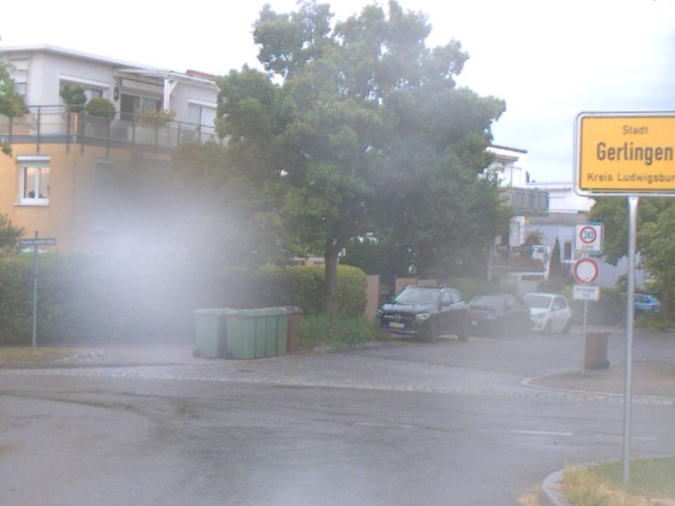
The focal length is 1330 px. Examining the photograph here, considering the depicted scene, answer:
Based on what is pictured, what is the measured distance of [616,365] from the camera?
120 ft

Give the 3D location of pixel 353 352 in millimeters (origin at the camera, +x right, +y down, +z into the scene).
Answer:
(433, 2508, 35123)

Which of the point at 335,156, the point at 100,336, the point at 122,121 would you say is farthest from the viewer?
the point at 122,121

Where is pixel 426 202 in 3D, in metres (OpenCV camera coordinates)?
(2.36, -1.28, 35.47)

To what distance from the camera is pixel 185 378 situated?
2563 cm

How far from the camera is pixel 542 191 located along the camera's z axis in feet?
36.4

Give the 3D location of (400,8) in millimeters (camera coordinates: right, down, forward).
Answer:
(1710, -6404, 36639)

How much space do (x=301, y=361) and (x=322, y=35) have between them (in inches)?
392

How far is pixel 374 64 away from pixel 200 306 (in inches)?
302

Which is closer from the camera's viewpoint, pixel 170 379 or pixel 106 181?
pixel 170 379

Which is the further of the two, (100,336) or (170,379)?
(100,336)

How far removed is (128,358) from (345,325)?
7.19 m

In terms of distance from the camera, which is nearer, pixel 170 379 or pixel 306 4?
pixel 170 379

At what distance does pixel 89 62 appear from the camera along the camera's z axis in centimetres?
4449

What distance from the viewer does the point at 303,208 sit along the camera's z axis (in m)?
32.5

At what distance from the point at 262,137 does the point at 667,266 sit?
42.9 ft

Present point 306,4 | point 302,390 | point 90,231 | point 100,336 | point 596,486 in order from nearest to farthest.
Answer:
point 596,486
point 302,390
point 100,336
point 306,4
point 90,231

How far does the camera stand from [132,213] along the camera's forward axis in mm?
42713

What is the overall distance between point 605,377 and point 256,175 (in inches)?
394

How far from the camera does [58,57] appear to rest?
4303cm

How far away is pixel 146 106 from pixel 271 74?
38.5 ft

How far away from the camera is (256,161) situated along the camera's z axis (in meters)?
33.2

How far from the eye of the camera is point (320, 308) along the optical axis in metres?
40.9
